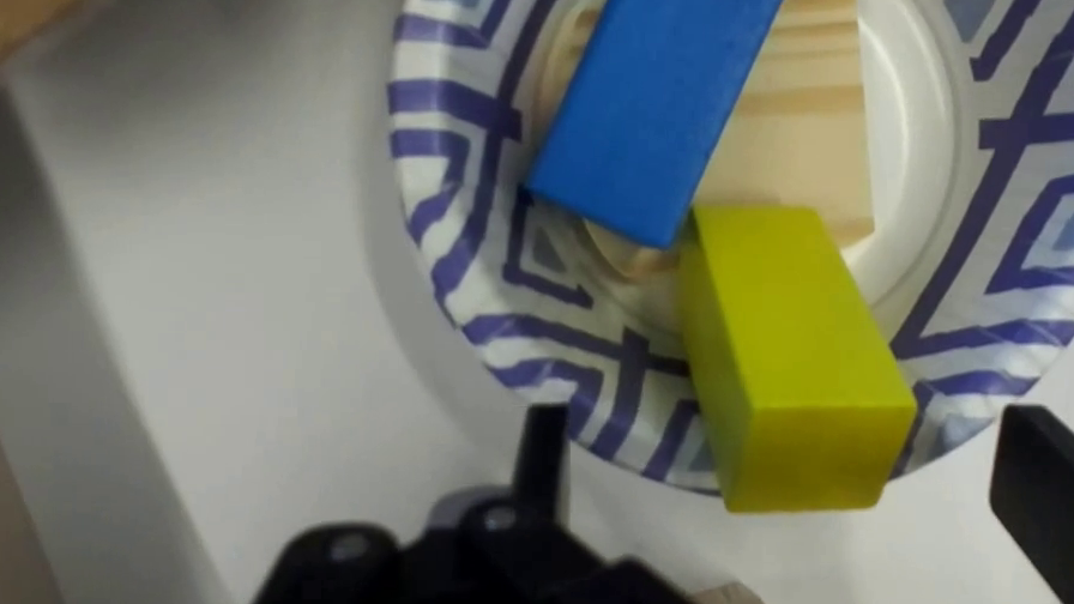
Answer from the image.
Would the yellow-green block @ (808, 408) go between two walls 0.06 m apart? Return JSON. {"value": true}
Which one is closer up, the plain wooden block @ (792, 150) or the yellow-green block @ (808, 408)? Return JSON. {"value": "yellow-green block"}
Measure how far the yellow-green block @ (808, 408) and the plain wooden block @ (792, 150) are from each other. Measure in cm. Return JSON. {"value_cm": 7.5}
